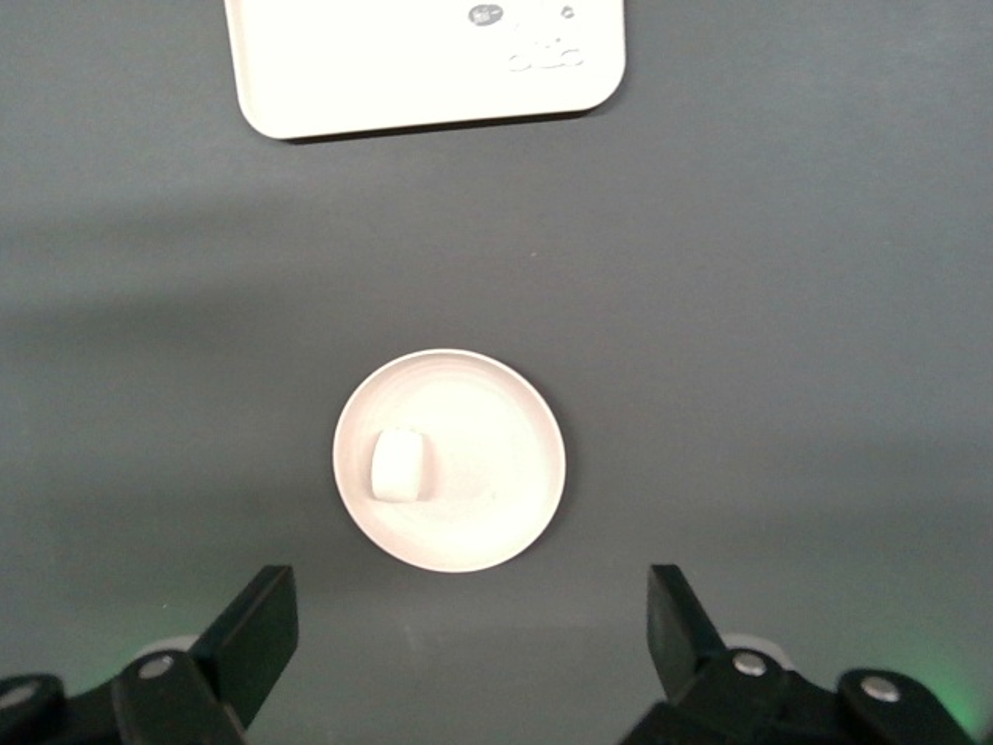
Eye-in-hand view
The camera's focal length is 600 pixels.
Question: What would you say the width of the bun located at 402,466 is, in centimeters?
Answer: Maybe 4.2cm.

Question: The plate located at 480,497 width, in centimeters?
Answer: 19.8cm or so.

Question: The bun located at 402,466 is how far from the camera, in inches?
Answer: Its depth is about 19.4in.

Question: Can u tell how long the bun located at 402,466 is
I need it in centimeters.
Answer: 6.1cm end to end.

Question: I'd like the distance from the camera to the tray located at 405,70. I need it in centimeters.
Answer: I'd say 47.2cm.

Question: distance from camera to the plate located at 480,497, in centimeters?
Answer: 52.9cm or so.

